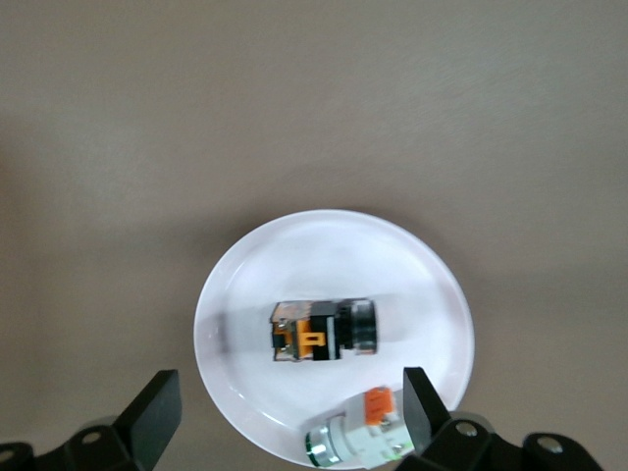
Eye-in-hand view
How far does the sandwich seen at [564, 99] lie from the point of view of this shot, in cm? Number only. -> Sandwich not visible.
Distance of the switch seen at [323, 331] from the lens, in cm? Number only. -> 23.0
